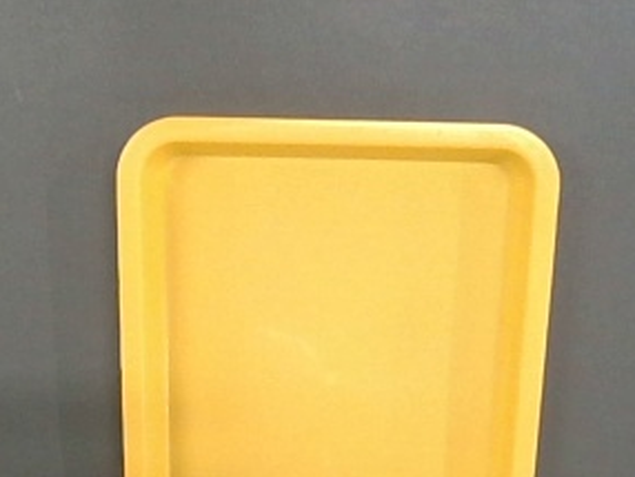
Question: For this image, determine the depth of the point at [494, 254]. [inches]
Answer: From the lens, the point at [494, 254] is about 21.8 inches away.

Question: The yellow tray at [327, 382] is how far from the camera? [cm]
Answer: The z-distance from the camera to the yellow tray at [327, 382] is 56.2 centimeters.

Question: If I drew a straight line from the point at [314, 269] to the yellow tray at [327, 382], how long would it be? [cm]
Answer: The 3D distance between the point at [314, 269] and the yellow tray at [327, 382] comes to 7.6 centimeters.

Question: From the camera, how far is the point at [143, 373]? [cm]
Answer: From where the picture was taken, the point at [143, 373] is about 53.5 centimeters away.

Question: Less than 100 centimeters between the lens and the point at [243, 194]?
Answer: Yes.

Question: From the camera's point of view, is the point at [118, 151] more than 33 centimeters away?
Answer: Yes.

